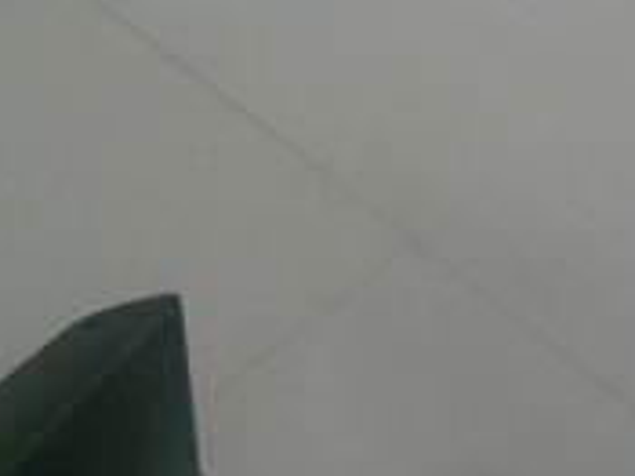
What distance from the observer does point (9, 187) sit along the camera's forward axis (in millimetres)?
196

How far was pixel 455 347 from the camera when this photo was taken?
0.534 feet

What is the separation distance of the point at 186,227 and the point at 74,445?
11.5 cm

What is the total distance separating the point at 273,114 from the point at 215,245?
45mm

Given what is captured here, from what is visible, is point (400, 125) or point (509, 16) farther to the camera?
point (509, 16)

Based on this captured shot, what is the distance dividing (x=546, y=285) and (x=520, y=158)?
0.133 feet

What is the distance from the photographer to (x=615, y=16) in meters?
0.236

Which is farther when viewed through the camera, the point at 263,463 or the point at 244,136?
the point at 244,136

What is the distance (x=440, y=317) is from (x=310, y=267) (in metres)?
0.031

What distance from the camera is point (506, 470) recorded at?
0.145 metres

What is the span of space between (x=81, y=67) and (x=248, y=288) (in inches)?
3.42

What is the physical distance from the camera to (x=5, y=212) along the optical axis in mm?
191

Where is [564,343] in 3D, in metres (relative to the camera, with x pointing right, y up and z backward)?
(0.053, -0.022, -0.162)

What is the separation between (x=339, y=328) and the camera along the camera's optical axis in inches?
6.58

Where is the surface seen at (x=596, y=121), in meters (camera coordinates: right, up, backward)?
(0.076, 0.032, -0.206)

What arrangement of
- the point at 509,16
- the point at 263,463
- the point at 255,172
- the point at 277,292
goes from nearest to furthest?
1. the point at 263,463
2. the point at 277,292
3. the point at 255,172
4. the point at 509,16

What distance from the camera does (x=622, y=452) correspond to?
146mm

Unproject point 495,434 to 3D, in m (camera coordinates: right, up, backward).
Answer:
(0.035, -0.039, -0.150)

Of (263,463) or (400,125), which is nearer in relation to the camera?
(263,463)

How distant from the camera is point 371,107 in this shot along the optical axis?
8.31 inches

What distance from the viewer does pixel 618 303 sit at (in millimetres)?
168

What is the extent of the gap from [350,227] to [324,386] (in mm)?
42

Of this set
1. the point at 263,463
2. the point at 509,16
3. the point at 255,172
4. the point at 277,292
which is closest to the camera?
the point at 263,463
